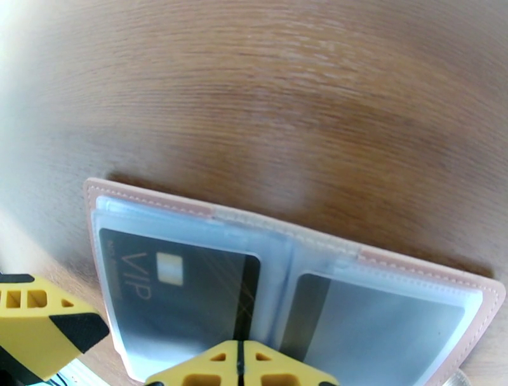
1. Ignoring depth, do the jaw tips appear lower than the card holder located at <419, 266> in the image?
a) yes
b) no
a
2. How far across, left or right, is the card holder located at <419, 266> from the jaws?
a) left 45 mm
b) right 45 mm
b
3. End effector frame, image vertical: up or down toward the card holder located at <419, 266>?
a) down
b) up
b
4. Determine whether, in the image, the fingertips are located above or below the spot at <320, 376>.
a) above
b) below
a
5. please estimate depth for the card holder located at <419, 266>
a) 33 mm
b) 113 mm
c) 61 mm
c
